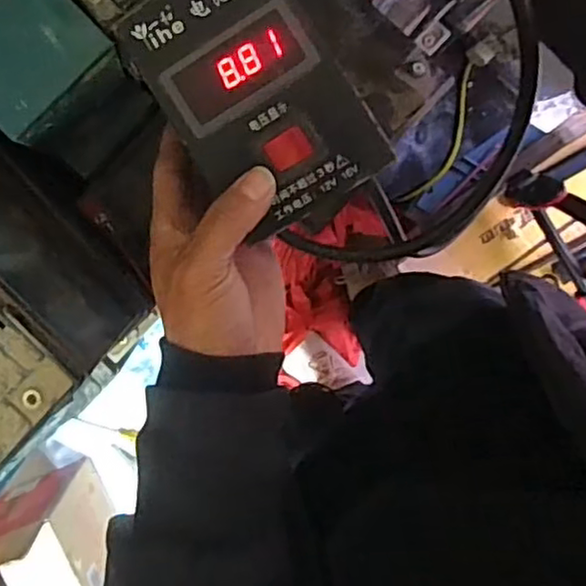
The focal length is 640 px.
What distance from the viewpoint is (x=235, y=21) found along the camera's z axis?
0.328m

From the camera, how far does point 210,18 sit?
0.326 metres

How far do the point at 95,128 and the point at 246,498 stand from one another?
0.360 metres

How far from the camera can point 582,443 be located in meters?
0.352

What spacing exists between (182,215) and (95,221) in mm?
245

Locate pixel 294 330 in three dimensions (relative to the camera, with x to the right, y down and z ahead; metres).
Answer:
(-0.009, 0.061, 1.277)

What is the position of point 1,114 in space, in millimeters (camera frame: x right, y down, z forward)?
(-199, -122, 400)

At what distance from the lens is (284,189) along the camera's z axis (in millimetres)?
348

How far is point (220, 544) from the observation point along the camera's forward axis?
33.7cm

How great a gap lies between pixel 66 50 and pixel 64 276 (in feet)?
0.571

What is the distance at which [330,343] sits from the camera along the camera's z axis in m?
1.362

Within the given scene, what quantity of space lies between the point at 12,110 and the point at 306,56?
0.690ft

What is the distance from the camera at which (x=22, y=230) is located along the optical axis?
48.7cm

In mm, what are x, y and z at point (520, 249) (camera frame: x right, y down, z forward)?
(338, -79, 1068)

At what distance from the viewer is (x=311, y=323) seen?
1.303 m

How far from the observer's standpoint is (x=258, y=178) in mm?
338
